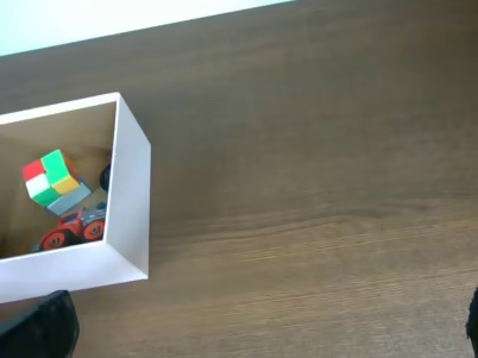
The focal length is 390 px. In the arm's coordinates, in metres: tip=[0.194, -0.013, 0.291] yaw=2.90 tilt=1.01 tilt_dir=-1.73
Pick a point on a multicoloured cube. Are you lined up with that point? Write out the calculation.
Multicoloured cube: pixel (50, 179)
Spot straight below the gripper: below the picture
Gap right in the picture ≈ -0.284 m
Gap up in the picture ≈ 0.213 m
Picture right, in the arm's axes = (cos(yaw), sin(yaw)) = (cos(2.90), sin(2.90)) = (-0.971, 0.239)
Picture up, in the arm's axes = (-sin(yaw), cos(yaw)) = (-0.239, -0.971)
Move = gap right * picture right + gap up * picture up = -0.284 * (-0.971, 0.239) + 0.213 * (-0.239, -0.971) = (0.225, -0.275) m
Goal = tip + move = (0.194, -0.013) + (0.225, -0.275) = (0.419, -0.288) m
Distance to move = sqrt(0.225^2 + (-0.275)^2) = 0.355 m
Lined up (within 0.02 m)? 0.355 >= 0.02, so no
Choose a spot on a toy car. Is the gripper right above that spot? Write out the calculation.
Toy car: pixel (80, 227)
Spot straight below the gripper: below the picture
Gap right in the picture ≈ -0.229 m
Gap up in the picture ≈ 0.148 m
Picture right, in the arm's axes = (cos(yaw), sin(yaw)) = (cos(2.90), sin(2.90)) = (-0.971, 0.239)
Picture up, in the arm's axes = (-sin(yaw), cos(yaw)) = (-0.239, -0.971)
Move = gap right * picture right + gap up * picture up = -0.229 * (-0.971, 0.239) + 0.148 * (-0.239, -0.971) = (0.187, -0.198) m
Goal = tip + move = (0.194, -0.013) + (0.187, -0.198) = (0.381, -0.211) m
Distance to move = sqrt(0.187^2 + (-0.198)^2) = 0.272 m
Lined up (within 0.02 m)? 0.272 >= 0.02, so no
